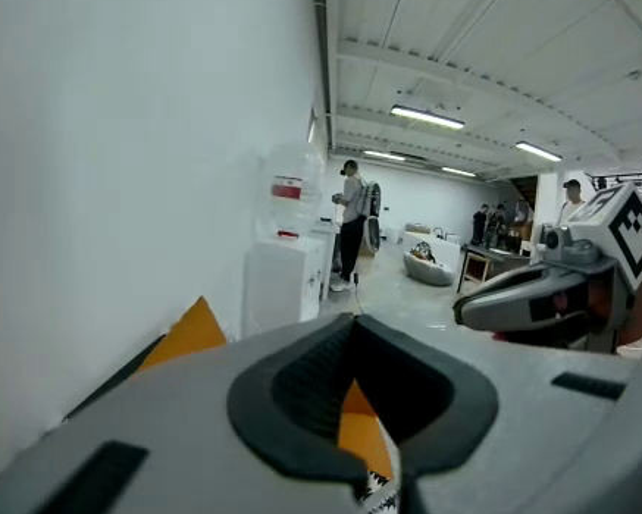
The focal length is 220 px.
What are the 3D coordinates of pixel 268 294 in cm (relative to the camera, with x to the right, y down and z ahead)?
(-24.1, 17.3, 103.3)

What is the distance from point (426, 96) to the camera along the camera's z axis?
2215mm

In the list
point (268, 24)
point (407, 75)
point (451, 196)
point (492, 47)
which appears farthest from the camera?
point (451, 196)

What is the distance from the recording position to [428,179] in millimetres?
3989

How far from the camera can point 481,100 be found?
192.0cm

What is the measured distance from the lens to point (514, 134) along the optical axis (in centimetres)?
245.0

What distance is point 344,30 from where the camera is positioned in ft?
4.590

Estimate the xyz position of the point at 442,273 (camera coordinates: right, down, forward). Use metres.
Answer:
(1.754, 0.302, 2.960)

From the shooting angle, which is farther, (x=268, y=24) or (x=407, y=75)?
(x=407, y=75)

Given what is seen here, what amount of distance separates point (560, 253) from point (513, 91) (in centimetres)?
309.6

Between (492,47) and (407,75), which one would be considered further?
(407,75)

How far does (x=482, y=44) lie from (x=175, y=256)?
2676 mm

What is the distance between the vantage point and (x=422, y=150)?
3.663 m

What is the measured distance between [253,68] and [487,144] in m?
4.279

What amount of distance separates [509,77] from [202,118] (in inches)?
114.60

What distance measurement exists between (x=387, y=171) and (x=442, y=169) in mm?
1214

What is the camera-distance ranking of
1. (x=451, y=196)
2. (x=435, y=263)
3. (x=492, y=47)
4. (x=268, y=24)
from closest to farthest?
(x=268, y=24), (x=492, y=47), (x=435, y=263), (x=451, y=196)

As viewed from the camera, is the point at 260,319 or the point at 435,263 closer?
the point at 260,319

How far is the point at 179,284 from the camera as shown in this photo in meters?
0.639

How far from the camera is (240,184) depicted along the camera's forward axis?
92.5 centimetres

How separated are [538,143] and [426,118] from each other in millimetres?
2417

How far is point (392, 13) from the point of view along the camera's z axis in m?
1.070

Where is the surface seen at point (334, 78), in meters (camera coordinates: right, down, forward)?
(0.092, -2.086, 2.079)
